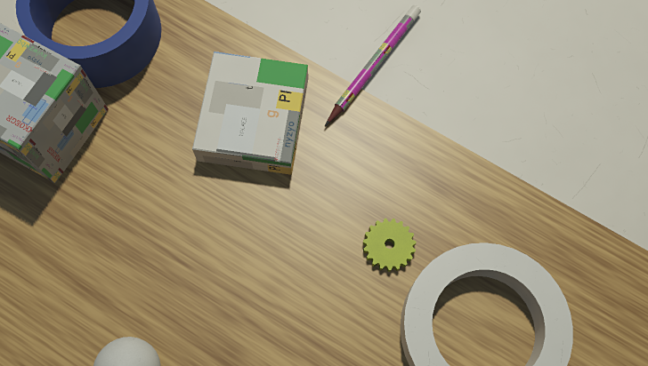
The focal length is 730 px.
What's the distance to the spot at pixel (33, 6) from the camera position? 54.1 centimeters.
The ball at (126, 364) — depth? 46.2 centimeters.
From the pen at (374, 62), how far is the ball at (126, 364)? 28.3 centimeters.
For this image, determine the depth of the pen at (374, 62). 56.7 centimeters.
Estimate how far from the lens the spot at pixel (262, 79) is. 54.2 centimeters.
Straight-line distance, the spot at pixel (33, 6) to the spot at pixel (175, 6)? 10.7 centimeters.
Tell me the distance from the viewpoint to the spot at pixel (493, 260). 50.5 centimeters.
